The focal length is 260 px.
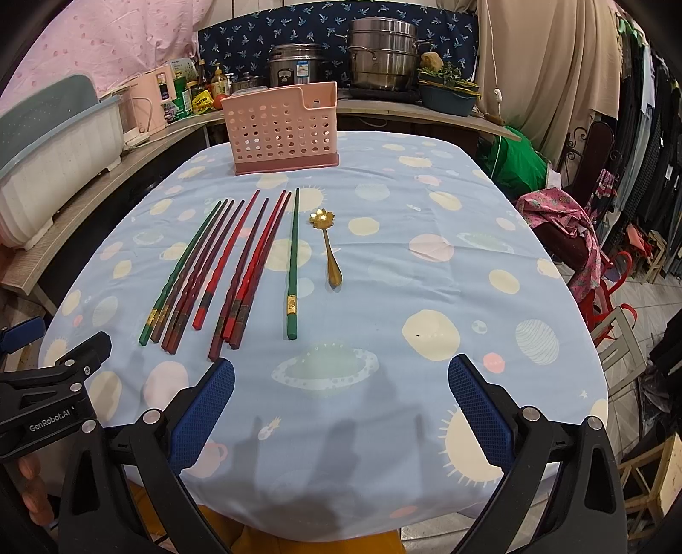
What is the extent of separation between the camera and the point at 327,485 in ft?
0.419

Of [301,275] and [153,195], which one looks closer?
[301,275]

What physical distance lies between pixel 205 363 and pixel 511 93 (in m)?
1.524

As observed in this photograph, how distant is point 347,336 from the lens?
20.2cm

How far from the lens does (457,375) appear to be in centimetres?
10.4

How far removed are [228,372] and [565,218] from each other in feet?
3.989

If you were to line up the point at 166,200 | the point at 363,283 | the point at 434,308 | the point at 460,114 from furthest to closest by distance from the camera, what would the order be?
1. the point at 460,114
2. the point at 166,200
3. the point at 363,283
4. the point at 434,308

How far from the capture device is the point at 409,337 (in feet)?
0.652

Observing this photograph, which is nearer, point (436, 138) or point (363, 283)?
point (363, 283)

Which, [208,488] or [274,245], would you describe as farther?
[274,245]

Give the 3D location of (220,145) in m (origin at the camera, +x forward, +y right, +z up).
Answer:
(0.581, -0.329, 0.378)

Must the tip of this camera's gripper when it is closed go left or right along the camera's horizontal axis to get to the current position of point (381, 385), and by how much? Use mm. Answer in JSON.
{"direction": "right", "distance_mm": 25}

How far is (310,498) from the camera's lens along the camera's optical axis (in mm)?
121

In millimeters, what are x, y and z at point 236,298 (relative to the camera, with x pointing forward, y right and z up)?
(222, -95, -11)

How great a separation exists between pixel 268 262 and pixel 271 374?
0.122 meters

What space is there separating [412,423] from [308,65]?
119.8cm

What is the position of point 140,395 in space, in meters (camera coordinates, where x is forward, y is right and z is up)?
(0.159, -0.169, -0.091)

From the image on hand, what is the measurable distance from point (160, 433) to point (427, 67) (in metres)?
1.286

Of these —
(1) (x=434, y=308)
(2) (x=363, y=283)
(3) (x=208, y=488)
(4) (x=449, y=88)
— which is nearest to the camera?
(3) (x=208, y=488)

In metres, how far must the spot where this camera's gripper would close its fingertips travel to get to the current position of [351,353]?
0.064

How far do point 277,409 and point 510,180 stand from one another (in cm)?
114.8

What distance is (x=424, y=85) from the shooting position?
2.364 feet

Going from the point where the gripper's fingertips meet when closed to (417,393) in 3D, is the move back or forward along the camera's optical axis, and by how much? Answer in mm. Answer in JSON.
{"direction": "forward", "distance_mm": 39}

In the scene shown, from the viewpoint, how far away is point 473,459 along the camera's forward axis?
0.132 m

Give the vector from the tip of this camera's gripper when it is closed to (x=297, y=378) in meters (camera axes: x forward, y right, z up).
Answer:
(0.049, -0.033, -0.029)

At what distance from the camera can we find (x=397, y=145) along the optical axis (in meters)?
0.504

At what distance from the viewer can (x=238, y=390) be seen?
6.70 inches
